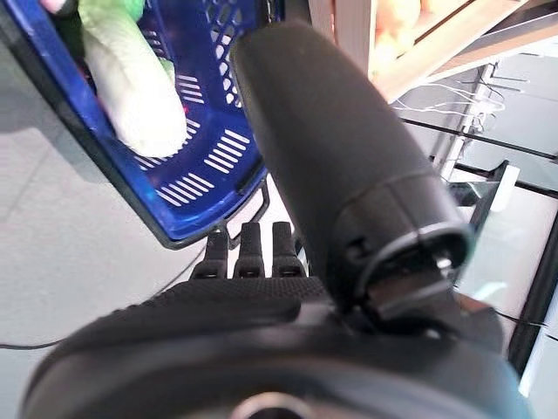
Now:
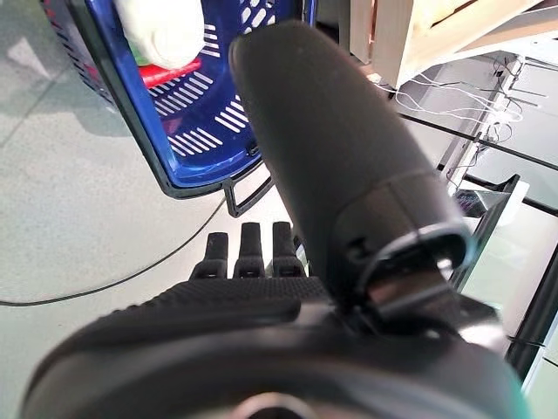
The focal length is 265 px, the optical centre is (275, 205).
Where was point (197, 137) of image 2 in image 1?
[189, 182]
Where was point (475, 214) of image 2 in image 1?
[469, 203]
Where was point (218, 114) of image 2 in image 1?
[207, 157]
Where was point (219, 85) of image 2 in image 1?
[206, 128]
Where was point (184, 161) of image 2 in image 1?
[179, 213]
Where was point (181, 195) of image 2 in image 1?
[179, 245]
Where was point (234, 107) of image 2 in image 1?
[221, 148]
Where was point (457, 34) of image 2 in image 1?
[418, 67]
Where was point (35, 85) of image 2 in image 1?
[36, 151]
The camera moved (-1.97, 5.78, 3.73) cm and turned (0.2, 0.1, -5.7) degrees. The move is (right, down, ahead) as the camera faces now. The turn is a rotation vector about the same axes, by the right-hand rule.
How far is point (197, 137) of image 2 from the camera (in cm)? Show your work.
Same point in image 1: (189, 182)
Lens distortion: small
Without the rotation = (189, 182) rotated by (-0.2, -0.1, 5.7) degrees = (191, 174)
Disparity in y = 174 - 137 = 37 px
Pixels from centre = 174 - 205 = -31 px
Depth = (focal length * move down - pixels from centre * move ahead) / disparity = (265 * 5.78 - (-31) * 3.73) / 37 = (1531.7 - (-115.63)) / 37 = 1647.33 / 37 = 44.5 cm
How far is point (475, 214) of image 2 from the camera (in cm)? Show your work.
Same point in image 1: (469, 203)
Lens distortion: small
Without the rotation = (469, 203) rotated by (-0.2, -0.1, 5.7) degrees = (468, 223)
Disparity in y = 223 - 214 = 9 px, too small to triangulate
Estimated depth ~ 158.1 cm
